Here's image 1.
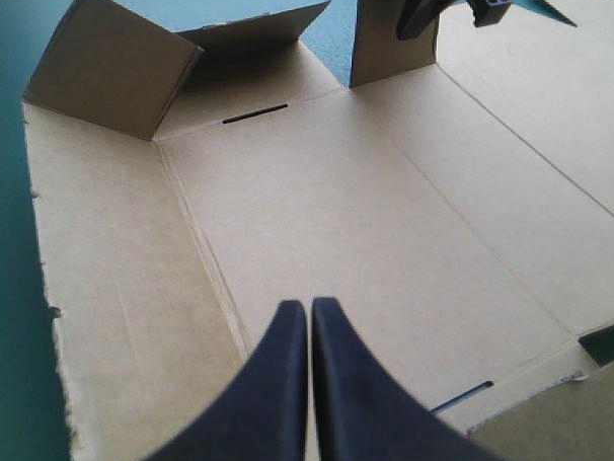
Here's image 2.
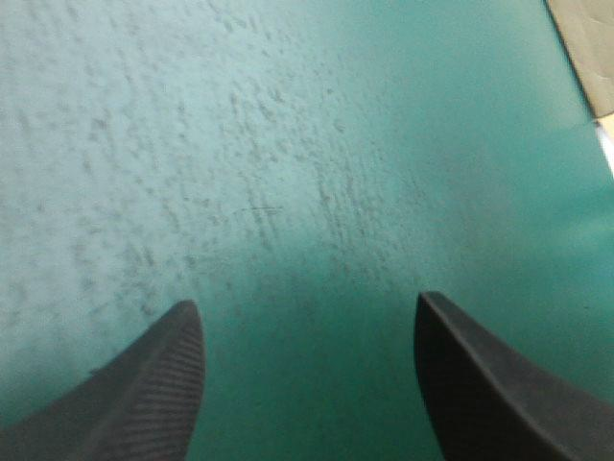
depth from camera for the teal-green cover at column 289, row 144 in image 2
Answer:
11 in
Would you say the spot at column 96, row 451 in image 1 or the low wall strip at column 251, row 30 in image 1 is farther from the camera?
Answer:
the low wall strip at column 251, row 30 in image 1
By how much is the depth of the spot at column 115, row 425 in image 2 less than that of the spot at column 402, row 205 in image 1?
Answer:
12 in
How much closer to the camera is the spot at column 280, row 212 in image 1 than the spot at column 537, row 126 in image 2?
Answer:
8 in
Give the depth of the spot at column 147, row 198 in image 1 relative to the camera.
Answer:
14 in
